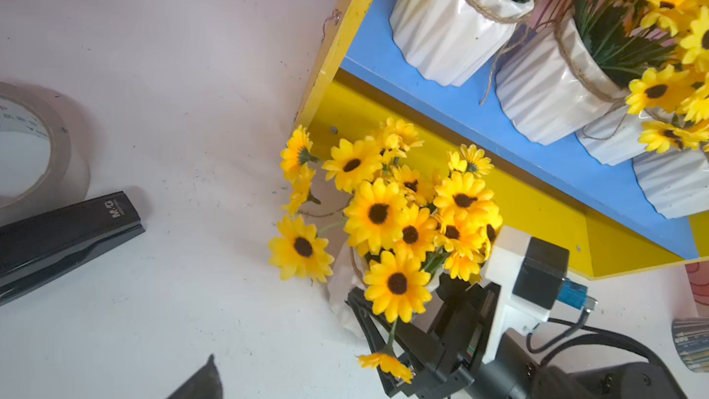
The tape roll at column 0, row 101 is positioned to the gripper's left.
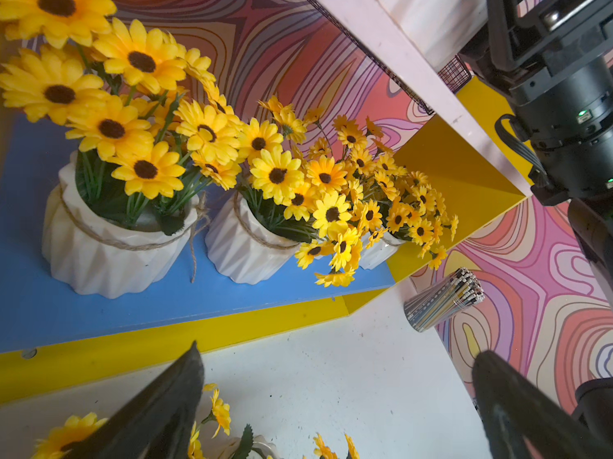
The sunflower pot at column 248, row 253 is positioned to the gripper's left.
